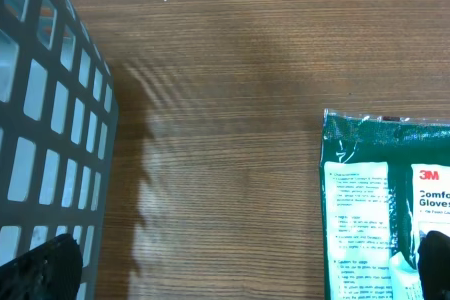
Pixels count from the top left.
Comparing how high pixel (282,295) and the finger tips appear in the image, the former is lower.
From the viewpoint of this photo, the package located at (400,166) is 10.5 in away.
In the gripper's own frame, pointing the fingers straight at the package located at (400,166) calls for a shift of 4.8 in right and 2.6 in down.
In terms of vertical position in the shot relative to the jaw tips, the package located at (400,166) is further up.
